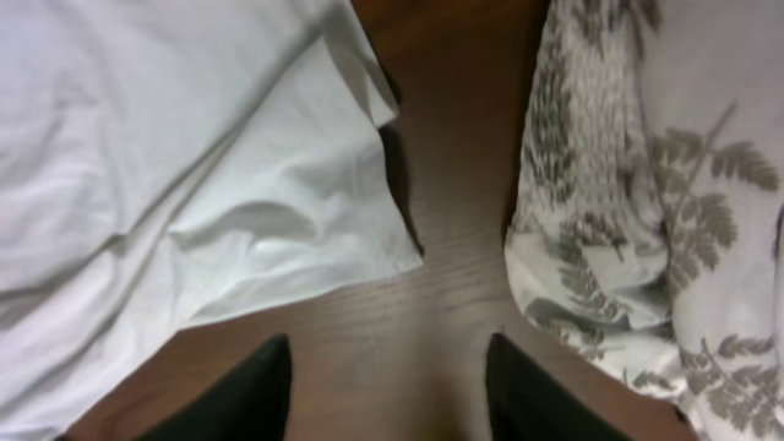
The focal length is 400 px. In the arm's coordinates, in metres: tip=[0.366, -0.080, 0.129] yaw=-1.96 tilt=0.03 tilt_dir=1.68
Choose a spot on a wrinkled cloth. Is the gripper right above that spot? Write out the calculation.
Wrinkled cloth: pixel (674, 324)
Going straight down, the gripper lands at: (396, 171)
Gap right in the picture: about 0.135 m
Gap up in the picture: about -0.054 m
Picture right, in the arm's axes = (cos(yaw), sin(yaw)) = (cos(-1.96), sin(-1.96)) = (-0.379, -0.925)
Picture up, in the arm's axes = (-sin(yaw), cos(yaw)) = (0.925, -0.379)
Move = gap right * picture right + gap up * picture up = 0.135 * (-0.379, -0.925) + (-0.054) * (0.925, -0.379) = (-0.101, -0.104) m
Target = tip + move = (0.366, -0.080) + (-0.101, -0.104) = (0.265, -0.184) m
Length of the move = sqrt((-0.101)^2 + (-0.104)^2) = 0.145 m
Lined up (within 0.02 m)? 0.145 >= 0.02, so no
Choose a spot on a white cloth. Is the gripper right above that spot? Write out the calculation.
White cloth: pixel (197, 203)
Going straight down, the gripper lands at: (396, 171)
Gap right in the picture: about -0.111 m
Gap up in the picture: about -0.016 m
Picture right, in the arm's axes = (cos(yaw), sin(yaw)) = (cos(-1.96), sin(-1.96)) = (-0.379, -0.925)
Picture up, in the arm's axes = (-sin(yaw), cos(yaw)) = (0.925, -0.379)
Move = gap right * picture right + gap up * picture up = -0.111 * (-0.379, -0.925) + (-0.016) * (0.925, -0.379) = (0.027, 0.109) m
Target = tip + move = (0.366, -0.080) + (0.027, 0.109) = (0.393, 0.029) m
Length of the move = sqrt(0.027^2 + 0.109^2) = 0.112 m
Lined up (within 0.02 m)? 0.112 >= 0.02, so no
